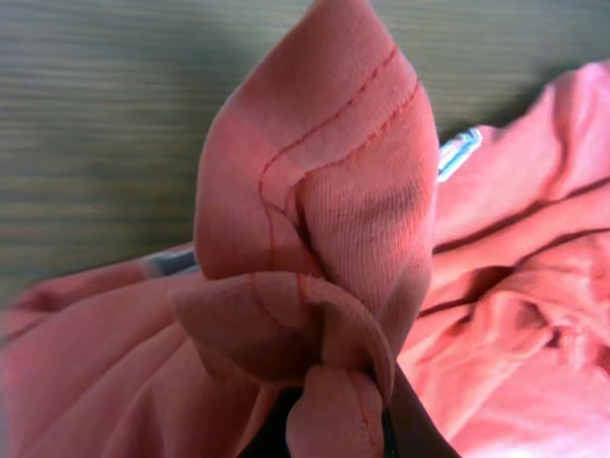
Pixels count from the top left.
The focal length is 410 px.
Tell me if the surface at <516, 356> is farther away than the surface at <304, 283>.
=> Yes
Tell me the distance between the surface at <3, 261> and the surface at <304, 283>. Reply in plain English.
=> Somewhere around 17 centimeters.
Distance, the surface at <473, 118> to the surface at <140, 167>? Reply in plain English.
=> Somewhere around 21 centimeters.
Tell me the distance from the camera to the surface at <140, 167>. Reply in plain English.
=> 21 centimeters.
